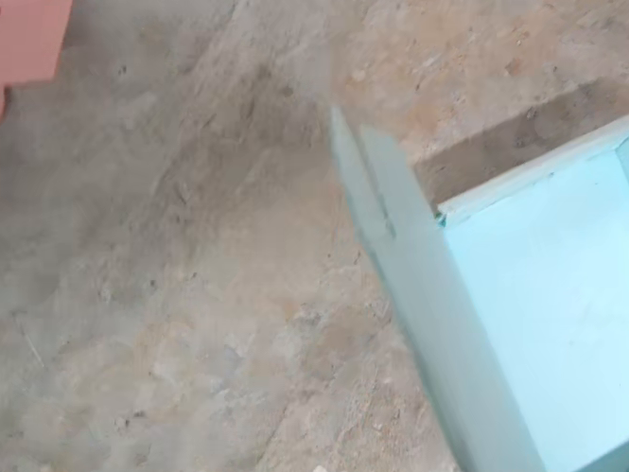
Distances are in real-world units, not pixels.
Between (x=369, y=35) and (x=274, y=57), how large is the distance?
4.6cm

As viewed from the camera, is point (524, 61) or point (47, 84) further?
point (47, 84)

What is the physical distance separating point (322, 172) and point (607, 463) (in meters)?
0.19

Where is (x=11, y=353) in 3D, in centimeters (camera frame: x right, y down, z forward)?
(-12.2, 4.5, 32.6)

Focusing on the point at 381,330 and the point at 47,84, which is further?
the point at 47,84

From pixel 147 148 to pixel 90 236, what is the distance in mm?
44

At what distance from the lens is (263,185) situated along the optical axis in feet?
1.03

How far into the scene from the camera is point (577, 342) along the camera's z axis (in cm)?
29.2

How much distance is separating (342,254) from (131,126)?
11.0 cm

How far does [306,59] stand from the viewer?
314 millimetres

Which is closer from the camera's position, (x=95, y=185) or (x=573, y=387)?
(x=573, y=387)

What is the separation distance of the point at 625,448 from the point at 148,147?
0.26m

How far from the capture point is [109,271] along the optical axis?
1.057 feet

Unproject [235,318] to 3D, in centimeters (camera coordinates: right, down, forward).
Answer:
(-3.1, 3.4, 31.4)

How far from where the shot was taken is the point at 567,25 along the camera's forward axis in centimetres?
29.8

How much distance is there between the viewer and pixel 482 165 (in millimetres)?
302

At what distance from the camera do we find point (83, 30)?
32.7cm

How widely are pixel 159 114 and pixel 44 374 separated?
4.55 inches

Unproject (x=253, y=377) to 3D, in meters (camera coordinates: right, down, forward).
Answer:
(-0.023, 0.060, 0.313)

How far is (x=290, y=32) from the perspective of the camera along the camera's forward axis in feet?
1.03

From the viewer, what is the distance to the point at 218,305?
1.035ft
